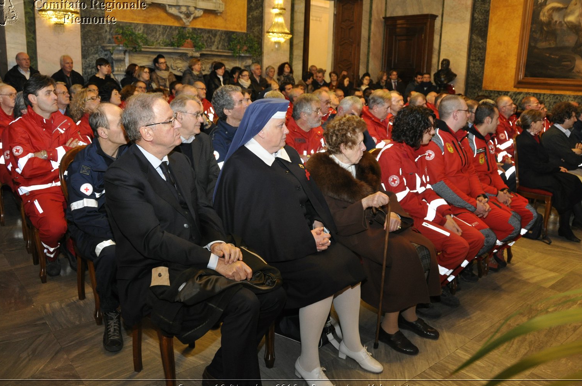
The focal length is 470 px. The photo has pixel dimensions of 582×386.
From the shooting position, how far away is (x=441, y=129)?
4.00 m

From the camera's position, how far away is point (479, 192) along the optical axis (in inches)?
163

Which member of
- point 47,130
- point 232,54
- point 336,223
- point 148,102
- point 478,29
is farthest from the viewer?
point 478,29

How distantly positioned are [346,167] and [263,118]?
2.37 ft

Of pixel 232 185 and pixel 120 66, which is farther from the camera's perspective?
pixel 120 66

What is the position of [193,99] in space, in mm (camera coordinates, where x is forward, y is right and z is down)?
(3515, -727, -694)

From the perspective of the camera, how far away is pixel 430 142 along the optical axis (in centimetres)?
386

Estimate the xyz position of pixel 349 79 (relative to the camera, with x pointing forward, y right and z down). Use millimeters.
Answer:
(14408, 1794, -3474)

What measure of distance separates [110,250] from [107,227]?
202mm

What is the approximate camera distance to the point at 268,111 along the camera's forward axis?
2.68 meters

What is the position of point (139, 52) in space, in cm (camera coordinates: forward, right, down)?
(965, -307, -287)

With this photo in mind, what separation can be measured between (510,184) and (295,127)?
97.8 inches

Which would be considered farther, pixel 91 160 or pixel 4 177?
pixel 4 177

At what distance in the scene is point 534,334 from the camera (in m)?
3.27

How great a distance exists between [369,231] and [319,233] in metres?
0.44

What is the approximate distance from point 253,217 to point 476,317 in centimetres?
200

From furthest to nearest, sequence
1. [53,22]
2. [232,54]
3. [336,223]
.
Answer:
1. [232,54]
2. [53,22]
3. [336,223]

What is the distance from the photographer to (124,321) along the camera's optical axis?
8.10 feet

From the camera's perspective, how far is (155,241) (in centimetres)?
223

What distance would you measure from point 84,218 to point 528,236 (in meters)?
4.71

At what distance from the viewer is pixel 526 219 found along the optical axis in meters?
4.37

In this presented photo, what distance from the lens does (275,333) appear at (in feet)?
10.6
